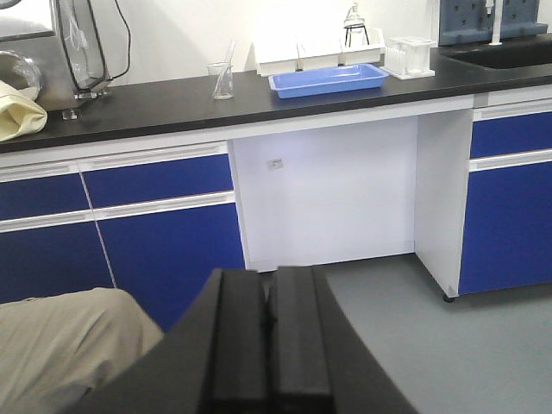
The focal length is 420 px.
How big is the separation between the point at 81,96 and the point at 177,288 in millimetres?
632

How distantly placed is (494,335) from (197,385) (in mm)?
1502

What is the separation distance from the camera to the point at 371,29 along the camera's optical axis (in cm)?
162.2

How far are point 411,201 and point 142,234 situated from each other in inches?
39.63

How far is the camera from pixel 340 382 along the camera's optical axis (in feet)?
0.231

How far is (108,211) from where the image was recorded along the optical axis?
46.30 inches

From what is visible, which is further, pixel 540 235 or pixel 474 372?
pixel 540 235

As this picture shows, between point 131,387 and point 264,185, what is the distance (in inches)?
59.00

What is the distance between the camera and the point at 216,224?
121.9 centimetres

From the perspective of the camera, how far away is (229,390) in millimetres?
74

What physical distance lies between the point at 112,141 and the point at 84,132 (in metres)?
0.075

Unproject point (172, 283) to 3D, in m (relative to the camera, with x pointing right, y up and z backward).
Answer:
(-0.279, -0.282, -1.277)

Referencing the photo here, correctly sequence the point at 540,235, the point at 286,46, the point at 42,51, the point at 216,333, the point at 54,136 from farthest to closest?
the point at 286,46 → the point at 540,235 → the point at 42,51 → the point at 54,136 → the point at 216,333

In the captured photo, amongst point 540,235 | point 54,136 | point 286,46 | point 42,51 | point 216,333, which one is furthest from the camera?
point 286,46

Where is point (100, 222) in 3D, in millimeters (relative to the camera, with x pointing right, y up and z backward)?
(-460, -93, -1185)

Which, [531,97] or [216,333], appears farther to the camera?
[531,97]

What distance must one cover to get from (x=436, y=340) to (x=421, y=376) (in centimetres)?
15.9

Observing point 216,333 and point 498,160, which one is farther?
point 498,160

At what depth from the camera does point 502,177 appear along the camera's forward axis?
3.994 ft

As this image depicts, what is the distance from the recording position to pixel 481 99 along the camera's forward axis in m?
1.124

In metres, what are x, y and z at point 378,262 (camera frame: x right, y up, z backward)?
(0.454, -0.297, -1.728)

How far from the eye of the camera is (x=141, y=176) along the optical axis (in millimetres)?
1144

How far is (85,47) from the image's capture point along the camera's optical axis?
1458 millimetres
